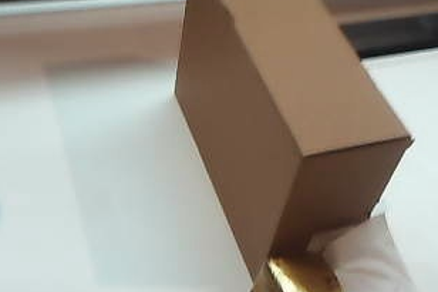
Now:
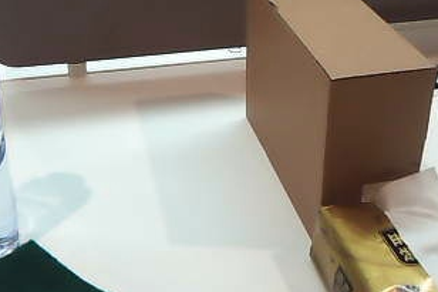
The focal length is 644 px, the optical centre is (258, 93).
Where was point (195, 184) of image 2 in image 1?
[122, 194]
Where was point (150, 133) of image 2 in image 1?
[65, 116]
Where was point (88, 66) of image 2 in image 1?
out of view
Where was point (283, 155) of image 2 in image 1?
[223, 172]
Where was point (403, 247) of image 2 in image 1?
out of view
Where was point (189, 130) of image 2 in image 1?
[111, 112]
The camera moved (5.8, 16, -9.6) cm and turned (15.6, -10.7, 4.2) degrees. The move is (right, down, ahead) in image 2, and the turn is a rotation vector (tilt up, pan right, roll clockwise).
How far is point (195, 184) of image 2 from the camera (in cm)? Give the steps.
In image 1: (122, 194)
Lens distortion: small
Corrected for the turn = (122, 194) rotated by (-15.6, 10.7, -4.2) degrees = (254, 389)
Shift in y = 389 - 184 = 205 px
Pixels from centre = 389 - 93 = 296 px
Depth = (focal length * move down - pixels from centre * move ahead) / shift = (644 * 16 - 296 * (-9.6)) / 205 = (10304 - (-2841.6)) / 205 = 13145.6 / 205 = 64.1 cm
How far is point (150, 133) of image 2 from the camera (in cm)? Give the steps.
In image 1: (65, 116)
Lens distortion: small
Corrected for the turn = (65, 116) rotated by (-15.6, 10.7, -4.2) degrees = (194, 304)
Shift in y = 304 - 133 = 171 px
Pixels from centre = 304 - 93 = 211 px
Depth = (focal length * move down - pixels from centre * move ahead) / shift = (644 * 16 - 211 * (-9.6)) / 171 = (10304 - (-2025.6)) / 171 = 12329.6 / 171 = 72.1 cm
